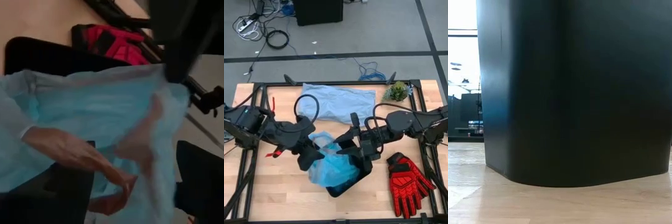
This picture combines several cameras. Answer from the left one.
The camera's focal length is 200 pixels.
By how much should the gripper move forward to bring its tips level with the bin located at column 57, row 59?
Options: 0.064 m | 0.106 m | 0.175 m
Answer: 0.175 m
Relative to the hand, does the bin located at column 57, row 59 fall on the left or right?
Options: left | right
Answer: left
